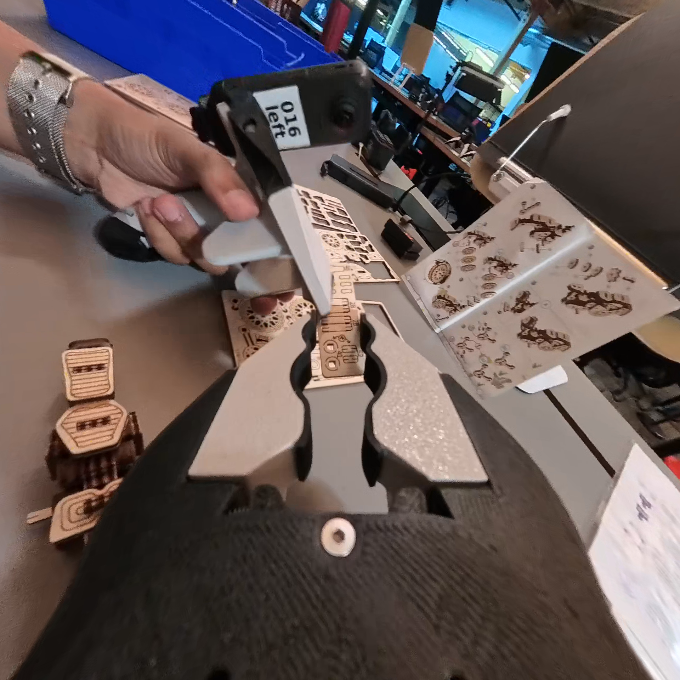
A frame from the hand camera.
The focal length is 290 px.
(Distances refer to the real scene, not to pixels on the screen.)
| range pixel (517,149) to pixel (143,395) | 42 cm |
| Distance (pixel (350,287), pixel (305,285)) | 3 cm |
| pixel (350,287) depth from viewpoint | 16 cm |
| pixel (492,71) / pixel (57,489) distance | 721 cm |
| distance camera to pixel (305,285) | 17 cm |
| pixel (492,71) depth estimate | 489 cm |
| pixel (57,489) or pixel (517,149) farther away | pixel (517,149) |
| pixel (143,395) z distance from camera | 15 cm |
